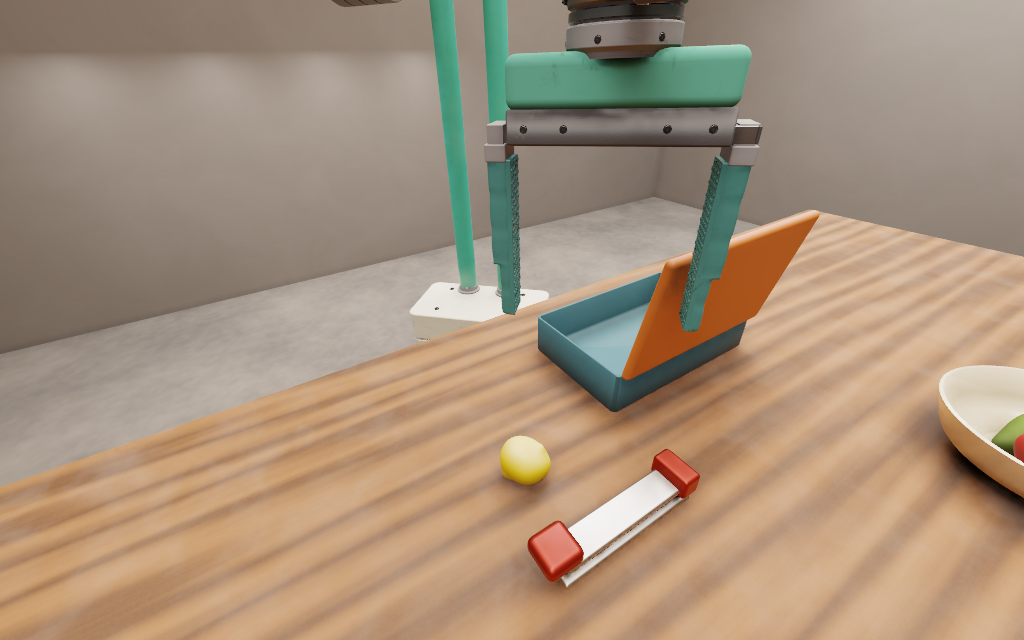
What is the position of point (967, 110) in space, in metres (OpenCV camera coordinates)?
(2.350, -1.081, 2.069)

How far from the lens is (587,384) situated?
439mm

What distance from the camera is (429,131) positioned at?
99.12 inches

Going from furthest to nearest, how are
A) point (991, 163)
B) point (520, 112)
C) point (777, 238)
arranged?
point (991, 163) → point (777, 238) → point (520, 112)

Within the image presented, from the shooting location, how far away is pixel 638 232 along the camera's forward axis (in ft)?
10.083

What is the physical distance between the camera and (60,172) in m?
1.769

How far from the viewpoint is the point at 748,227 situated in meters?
3.097

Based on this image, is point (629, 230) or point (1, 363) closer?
point (1, 363)

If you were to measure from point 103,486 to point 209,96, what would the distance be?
2250 millimetres

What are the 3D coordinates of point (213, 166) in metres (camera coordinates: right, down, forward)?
(-1.516, -0.780, 2.036)

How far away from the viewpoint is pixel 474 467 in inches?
14.39

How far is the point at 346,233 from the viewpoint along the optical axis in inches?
99.30

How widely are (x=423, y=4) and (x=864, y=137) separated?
2718 mm

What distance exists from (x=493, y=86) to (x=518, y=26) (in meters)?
1.914

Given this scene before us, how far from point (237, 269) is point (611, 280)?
2.383 meters

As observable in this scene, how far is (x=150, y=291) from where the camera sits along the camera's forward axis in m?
2.124

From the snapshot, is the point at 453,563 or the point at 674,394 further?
the point at 674,394

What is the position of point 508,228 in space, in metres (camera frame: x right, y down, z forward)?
(-0.003, -0.066, 0.289)

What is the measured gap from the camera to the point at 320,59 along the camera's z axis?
2076 millimetres

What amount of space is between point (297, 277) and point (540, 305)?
2.332 meters

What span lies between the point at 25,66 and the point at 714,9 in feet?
12.742

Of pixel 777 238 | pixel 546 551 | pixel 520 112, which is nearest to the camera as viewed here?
pixel 520 112

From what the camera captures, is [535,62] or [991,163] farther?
[991,163]
